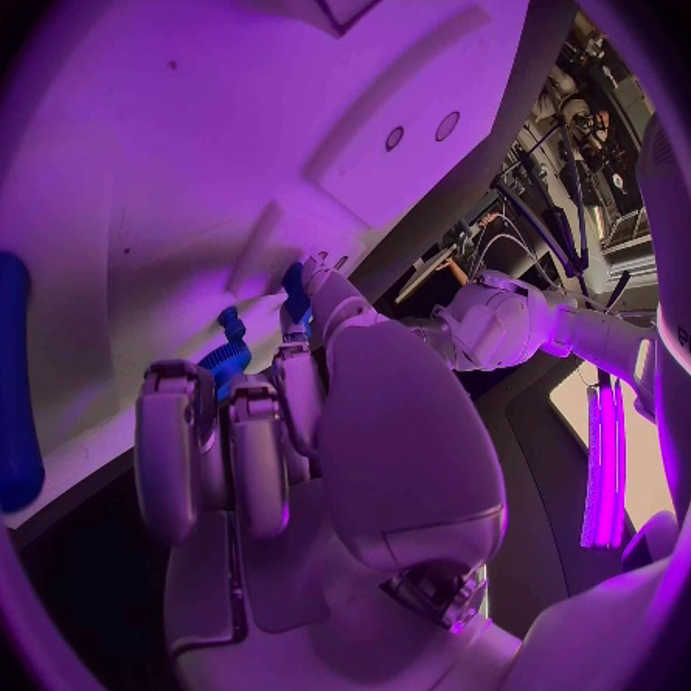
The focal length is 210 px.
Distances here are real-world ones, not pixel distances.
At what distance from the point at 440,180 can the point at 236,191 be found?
22.2cm

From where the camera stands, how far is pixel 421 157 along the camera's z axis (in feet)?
0.386

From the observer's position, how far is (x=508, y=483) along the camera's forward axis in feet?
4.366

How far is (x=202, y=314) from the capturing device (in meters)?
0.105

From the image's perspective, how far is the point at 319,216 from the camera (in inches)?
4.52

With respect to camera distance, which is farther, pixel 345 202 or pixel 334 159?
pixel 345 202

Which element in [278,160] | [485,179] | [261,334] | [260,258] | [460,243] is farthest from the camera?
[460,243]

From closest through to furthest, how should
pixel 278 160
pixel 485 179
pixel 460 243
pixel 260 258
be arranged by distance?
pixel 278 160 < pixel 260 258 < pixel 485 179 < pixel 460 243

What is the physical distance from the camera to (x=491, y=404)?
2308 mm

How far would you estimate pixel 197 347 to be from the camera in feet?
0.406

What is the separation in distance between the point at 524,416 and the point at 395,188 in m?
2.564

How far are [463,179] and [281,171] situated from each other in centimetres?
29.5

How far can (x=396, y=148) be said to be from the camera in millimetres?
94

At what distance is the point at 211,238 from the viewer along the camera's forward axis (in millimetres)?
74

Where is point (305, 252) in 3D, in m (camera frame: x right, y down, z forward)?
(-0.025, -0.047, 0.125)

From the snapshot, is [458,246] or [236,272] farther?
[458,246]

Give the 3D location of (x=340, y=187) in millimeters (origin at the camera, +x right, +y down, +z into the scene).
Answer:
(-2, -65, 96)

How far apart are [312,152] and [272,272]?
59 millimetres

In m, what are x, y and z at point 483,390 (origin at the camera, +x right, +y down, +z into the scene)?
(1.986, 0.504, 2.604)

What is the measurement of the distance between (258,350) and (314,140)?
0.193 meters

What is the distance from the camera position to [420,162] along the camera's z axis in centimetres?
12.3

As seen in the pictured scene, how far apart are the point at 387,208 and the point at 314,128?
10.3 centimetres
